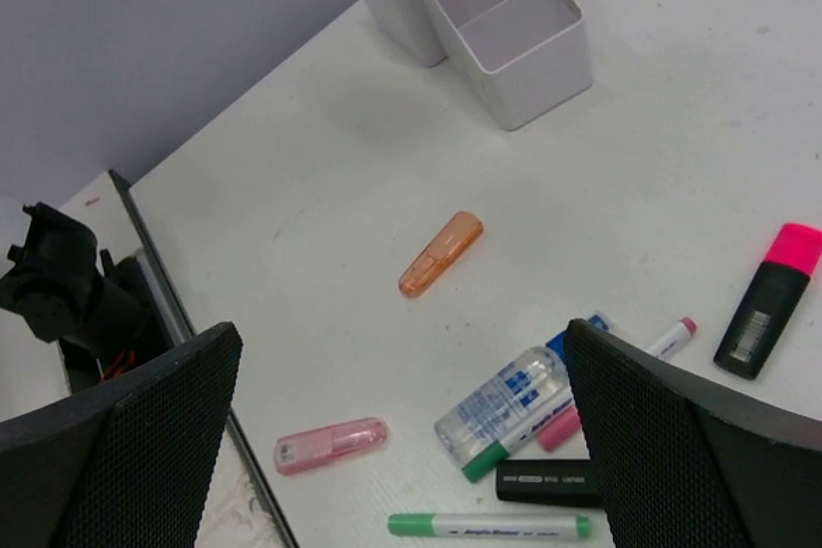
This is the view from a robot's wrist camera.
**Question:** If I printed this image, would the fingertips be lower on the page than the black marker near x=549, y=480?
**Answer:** No.

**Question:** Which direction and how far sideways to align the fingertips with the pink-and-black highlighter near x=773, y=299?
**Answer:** 21.8cm right.

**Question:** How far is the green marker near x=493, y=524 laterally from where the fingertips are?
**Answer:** 5.2cm right.

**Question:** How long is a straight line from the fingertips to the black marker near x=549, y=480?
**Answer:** 22.0cm.

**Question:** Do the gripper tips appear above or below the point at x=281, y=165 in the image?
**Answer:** Below.

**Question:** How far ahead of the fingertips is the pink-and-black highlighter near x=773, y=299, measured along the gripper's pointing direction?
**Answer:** 10.5cm.

